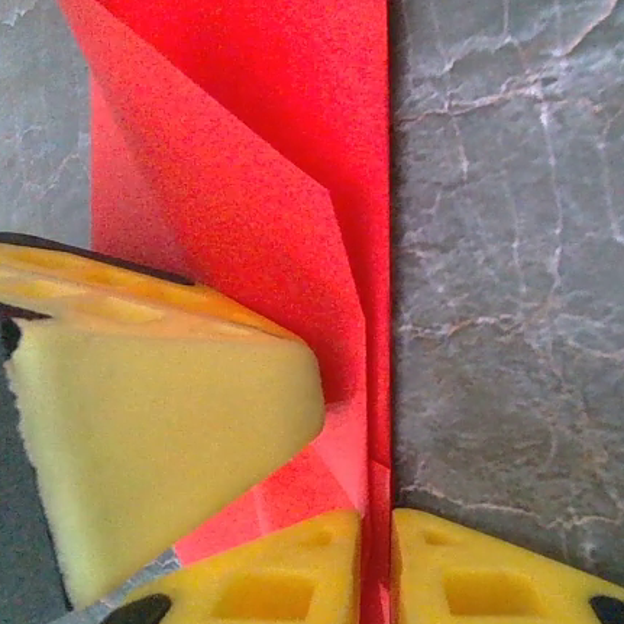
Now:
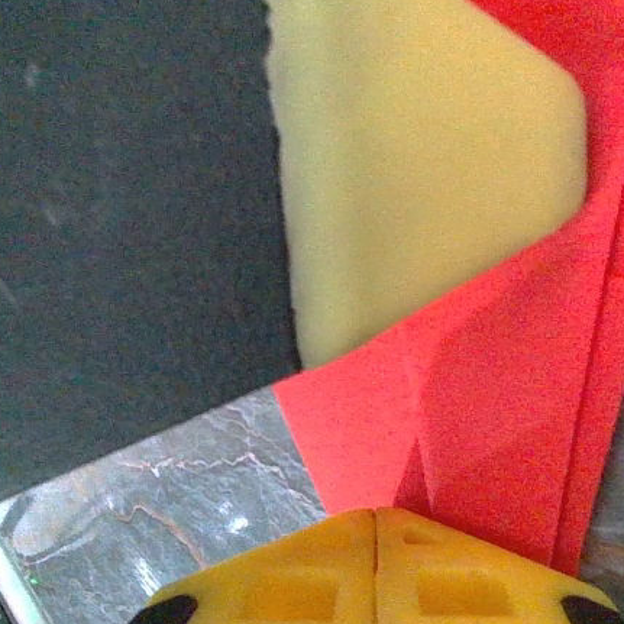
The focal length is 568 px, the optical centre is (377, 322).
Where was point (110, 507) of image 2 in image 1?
hidden
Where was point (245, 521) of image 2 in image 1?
hidden
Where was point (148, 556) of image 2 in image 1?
out of view
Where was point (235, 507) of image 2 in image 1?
hidden
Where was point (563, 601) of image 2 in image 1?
on the gripper
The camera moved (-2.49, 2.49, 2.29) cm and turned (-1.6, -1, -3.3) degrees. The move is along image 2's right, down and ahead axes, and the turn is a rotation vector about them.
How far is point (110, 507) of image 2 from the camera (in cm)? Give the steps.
Match in image 1: hidden, so can't triangulate
Estimated depth ≈ 18.5 cm
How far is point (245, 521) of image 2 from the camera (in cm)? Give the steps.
Match in image 1: hidden, so can't triangulate
Estimated depth ≈ 13.1 cm
